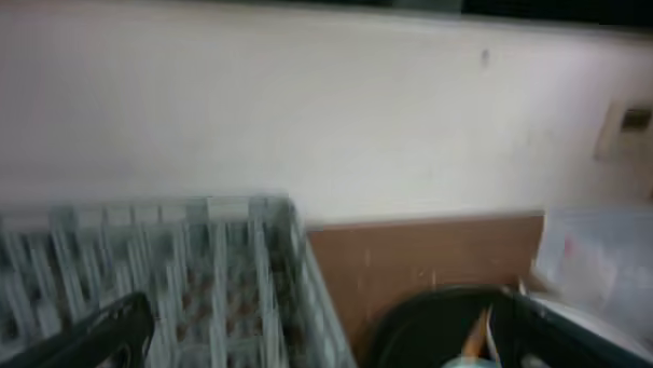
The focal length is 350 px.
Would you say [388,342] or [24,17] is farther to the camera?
[24,17]

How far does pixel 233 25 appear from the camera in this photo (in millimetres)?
536

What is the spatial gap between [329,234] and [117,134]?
1.313 feet

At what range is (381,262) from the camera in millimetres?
598

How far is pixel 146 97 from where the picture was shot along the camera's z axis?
54.5 centimetres

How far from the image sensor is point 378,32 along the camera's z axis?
0.588 m

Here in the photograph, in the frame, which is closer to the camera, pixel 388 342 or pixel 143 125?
pixel 388 342

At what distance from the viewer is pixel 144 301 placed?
9.2 centimetres

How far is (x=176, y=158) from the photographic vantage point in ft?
1.924

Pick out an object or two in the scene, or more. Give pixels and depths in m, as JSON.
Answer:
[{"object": "rack", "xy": [174, 282], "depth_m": 0.480}]

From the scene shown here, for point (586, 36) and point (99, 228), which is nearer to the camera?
point (99, 228)

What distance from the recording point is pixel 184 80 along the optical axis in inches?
21.57

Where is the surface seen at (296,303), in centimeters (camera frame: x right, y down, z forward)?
(-4.0, 15.9, 46.5)

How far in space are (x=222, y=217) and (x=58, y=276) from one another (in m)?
0.227

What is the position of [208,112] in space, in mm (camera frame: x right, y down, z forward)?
(-194, -117, 573)

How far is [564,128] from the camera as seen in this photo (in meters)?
0.749

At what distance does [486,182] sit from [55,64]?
31.51 inches

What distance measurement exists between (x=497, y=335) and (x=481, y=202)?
74.0 centimetres
